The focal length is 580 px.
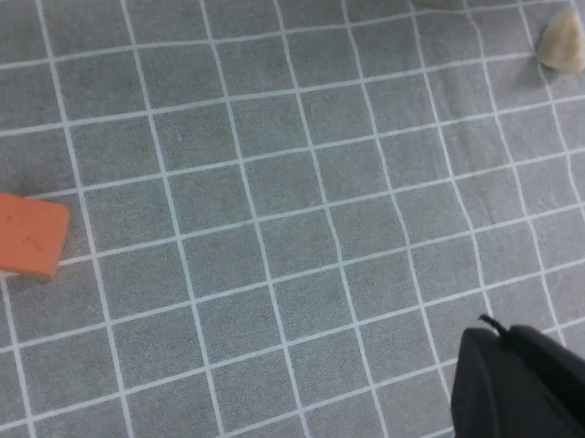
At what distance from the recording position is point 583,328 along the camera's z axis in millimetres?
418

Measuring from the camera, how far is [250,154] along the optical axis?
365 mm

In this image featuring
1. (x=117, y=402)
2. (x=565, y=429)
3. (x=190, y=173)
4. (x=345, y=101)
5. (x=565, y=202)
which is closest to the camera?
(x=565, y=429)

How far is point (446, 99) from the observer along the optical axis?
0.418m

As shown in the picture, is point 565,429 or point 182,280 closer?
point 565,429

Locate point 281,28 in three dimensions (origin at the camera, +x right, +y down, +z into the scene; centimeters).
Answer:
(-0.7, -12.6, 38.7)

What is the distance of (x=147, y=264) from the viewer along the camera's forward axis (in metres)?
0.333

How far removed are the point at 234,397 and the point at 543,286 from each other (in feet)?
0.758

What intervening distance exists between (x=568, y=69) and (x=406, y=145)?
0.156m

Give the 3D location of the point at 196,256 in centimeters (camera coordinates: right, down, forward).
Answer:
(-5.7, 2.2, 34.3)

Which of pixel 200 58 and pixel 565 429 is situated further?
pixel 200 58

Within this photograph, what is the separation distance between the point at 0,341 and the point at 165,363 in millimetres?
87

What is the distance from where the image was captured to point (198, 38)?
36.7 centimetres

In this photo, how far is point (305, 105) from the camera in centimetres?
38.3

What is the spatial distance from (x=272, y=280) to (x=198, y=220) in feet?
0.190

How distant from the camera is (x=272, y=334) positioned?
1.142ft

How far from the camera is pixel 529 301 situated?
40.9 cm

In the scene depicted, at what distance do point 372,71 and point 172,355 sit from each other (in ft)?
0.755

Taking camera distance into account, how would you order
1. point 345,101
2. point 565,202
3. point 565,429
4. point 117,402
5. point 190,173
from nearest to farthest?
point 565,429 < point 117,402 < point 190,173 < point 345,101 < point 565,202

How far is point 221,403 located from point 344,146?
0.589 ft

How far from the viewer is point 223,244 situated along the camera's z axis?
1.145 ft

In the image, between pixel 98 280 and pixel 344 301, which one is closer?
pixel 98 280

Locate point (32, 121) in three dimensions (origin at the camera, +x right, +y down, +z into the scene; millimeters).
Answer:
(-148, -55, 328)
